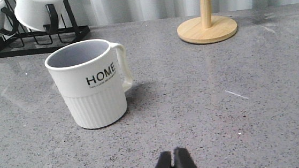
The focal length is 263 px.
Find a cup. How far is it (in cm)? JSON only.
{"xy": [96, 84], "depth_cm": 32.1}
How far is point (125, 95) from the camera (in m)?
0.414
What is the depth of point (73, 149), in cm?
32.9
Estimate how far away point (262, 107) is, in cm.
33.9
